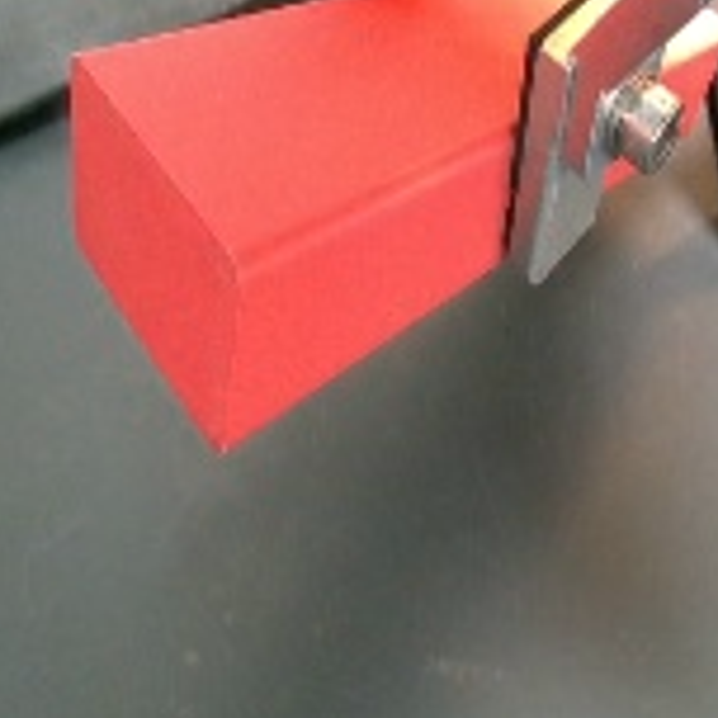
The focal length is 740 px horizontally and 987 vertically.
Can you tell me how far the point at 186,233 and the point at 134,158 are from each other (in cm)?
1.3

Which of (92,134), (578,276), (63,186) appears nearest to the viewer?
(92,134)

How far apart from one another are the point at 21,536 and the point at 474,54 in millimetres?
130

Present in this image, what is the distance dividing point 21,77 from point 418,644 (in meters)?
0.18

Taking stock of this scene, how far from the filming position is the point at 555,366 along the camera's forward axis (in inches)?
7.41

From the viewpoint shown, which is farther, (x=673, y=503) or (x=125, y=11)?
(x=125, y=11)

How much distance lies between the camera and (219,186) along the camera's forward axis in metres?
0.10

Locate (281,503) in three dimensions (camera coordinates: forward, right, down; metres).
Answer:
(0.176, -0.018, 0.025)

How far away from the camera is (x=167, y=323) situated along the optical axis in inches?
4.18

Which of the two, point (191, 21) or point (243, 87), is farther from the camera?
point (191, 21)

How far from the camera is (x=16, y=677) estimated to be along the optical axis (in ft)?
0.53

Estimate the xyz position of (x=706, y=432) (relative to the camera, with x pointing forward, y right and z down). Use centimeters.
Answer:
(17.7, 8.5, 1.4)

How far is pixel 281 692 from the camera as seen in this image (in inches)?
6.18

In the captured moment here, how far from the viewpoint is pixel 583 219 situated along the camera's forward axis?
0.13 meters

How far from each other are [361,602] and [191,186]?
0.300ft

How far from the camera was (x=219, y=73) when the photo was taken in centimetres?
11.3

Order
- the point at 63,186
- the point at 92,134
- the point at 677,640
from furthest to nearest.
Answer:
1. the point at 63,186
2. the point at 677,640
3. the point at 92,134

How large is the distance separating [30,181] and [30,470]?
7.8cm

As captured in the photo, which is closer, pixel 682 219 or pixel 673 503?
pixel 673 503

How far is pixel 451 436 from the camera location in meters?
0.18

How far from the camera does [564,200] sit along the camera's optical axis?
12.4 cm

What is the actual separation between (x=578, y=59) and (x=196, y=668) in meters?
0.12

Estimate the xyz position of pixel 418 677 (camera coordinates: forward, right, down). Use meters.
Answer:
(0.156, 0.013, 0.049)
